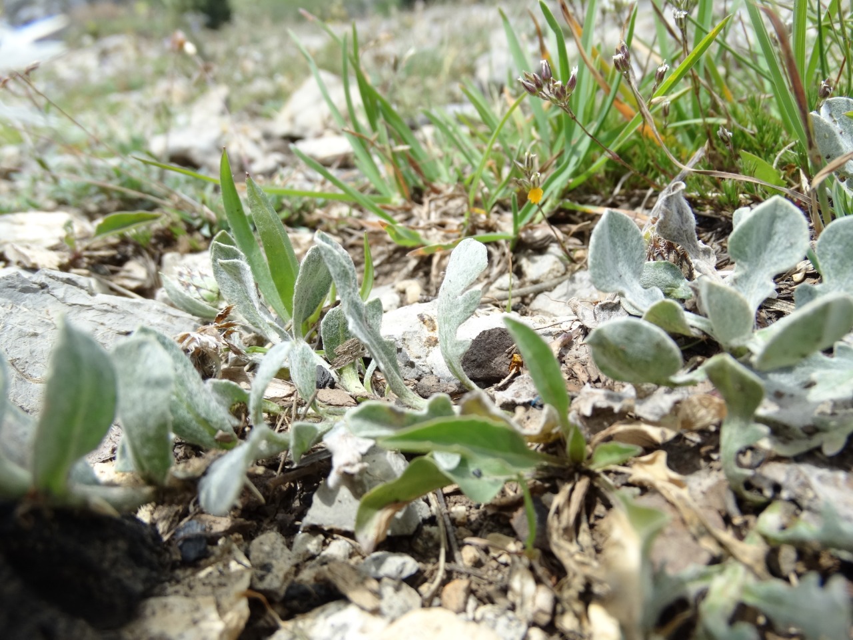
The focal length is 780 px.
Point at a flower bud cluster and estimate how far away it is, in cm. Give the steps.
Pixel: (549, 85)
Edges: (518, 78), (573, 91)
Size in the image = sqrt((573 - 518)^2 + (91 - 78)^2) = 57 px
Actual size: about 1.4 cm
Depth = focal length * actual size / size in the image = 780 * 1.4 / 57 = 19.2 cm
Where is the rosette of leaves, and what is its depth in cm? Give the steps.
Pixel: (466, 425)
Edges: (369, 548), (533, 331)
Size in the image = sqrt((533 - 369)^2 + (548 - 331)^2) = 272 px
Actual size: about 5.2 cm
Depth = focal length * actual size / size in the image = 780 * 5.2 / 272 = 14.9 cm
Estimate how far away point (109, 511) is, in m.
0.14
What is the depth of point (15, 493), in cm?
12.7
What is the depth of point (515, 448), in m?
0.15
